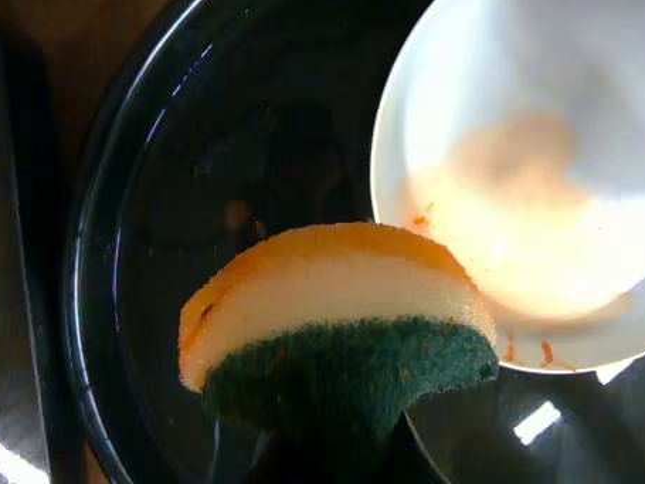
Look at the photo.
fingertips to the large round black tray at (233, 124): 13.1 cm.
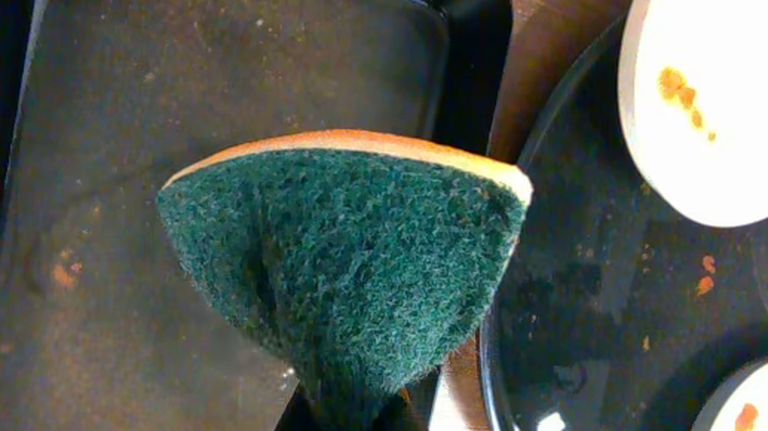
fingertips to the green scouring sponge: 4.2 cm.
